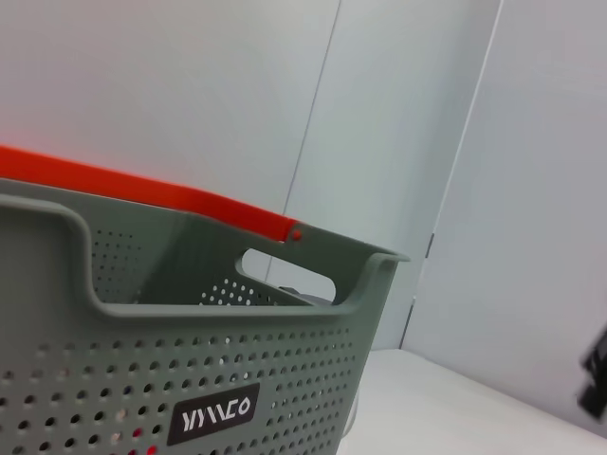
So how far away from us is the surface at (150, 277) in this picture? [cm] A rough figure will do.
54

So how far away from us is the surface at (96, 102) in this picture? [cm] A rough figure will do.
48

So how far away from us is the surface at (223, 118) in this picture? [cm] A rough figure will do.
58

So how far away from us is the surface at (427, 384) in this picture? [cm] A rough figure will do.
83

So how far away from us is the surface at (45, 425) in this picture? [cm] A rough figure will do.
22

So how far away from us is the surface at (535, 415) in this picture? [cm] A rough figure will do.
82

